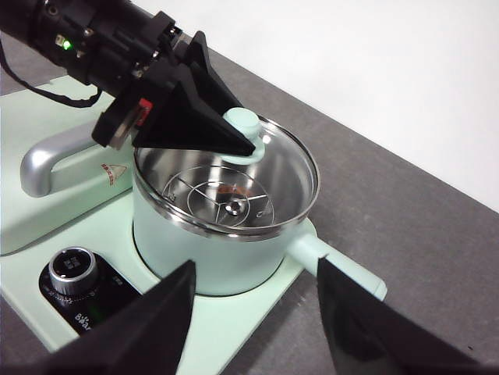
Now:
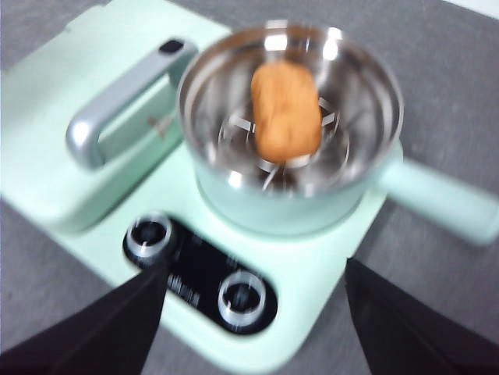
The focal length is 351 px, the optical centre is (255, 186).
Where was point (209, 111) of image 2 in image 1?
[160, 167]
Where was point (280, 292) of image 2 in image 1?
[188, 341]
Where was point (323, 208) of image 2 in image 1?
[242, 261]
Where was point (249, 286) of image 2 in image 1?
hidden
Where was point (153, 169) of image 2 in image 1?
[93, 210]
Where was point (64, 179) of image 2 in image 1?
[6, 197]
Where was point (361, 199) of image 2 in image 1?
[277, 270]
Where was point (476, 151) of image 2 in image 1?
[379, 255]
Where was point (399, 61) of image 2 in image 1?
[327, 173]
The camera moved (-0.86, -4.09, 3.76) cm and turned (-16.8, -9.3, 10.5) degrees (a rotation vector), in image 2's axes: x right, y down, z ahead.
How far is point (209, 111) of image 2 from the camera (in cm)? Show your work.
In image 1: (160, 167)
Lens distortion: small
Without the rotation = (160, 167) rotated by (16.8, 9.3, -10.5) degrees = (204, 75)
Parallax in y = 75 - 111 = -36 px
Pixels from centre = 75 - 186 = -111 px
Depth = (focal length × move down - pixels from centre × move ahead) / parallax = (351 × (-4.09) - (-111) × 3.76) / (-36) = (-1435.59 - (-417.36)) / (-36) = -1018.23 / (-36) = 28.3 cm
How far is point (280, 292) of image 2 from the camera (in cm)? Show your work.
In image 1: (188, 341)
Lens distortion: small
Without the rotation = (188, 341) rotated by (16.8, 9.3, -10.5) degrees = (266, 232)
Parallax in y = 232 - 292 = -60 px
Pixels from centre = 232 - 186 = 46 px
Depth = (focal length × move down - pixels from centre × move ahead) / parallax = (351 × (-4.09) - 46 × 3.76) / (-60) = (-1435.59 - 172.96) / (-60) = -1608.55 / (-60) = 26.8 cm
